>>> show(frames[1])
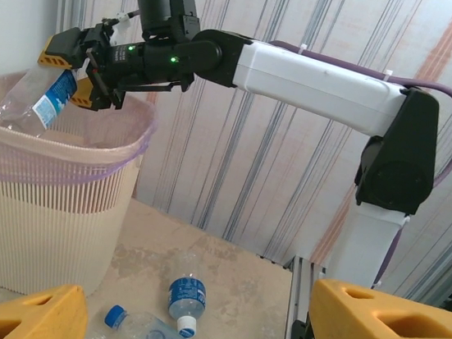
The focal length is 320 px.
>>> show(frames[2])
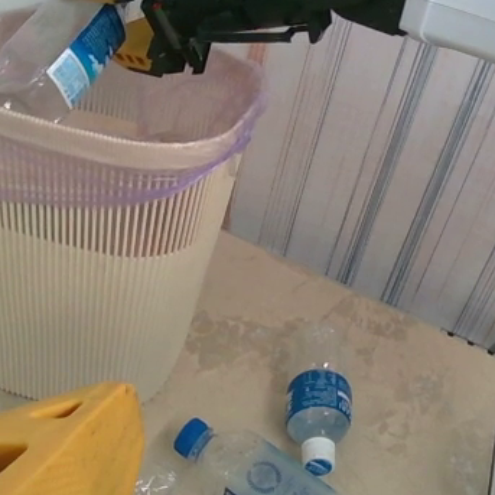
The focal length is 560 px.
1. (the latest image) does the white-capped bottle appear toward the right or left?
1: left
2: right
1: left
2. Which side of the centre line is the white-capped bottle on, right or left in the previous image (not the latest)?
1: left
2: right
1: left
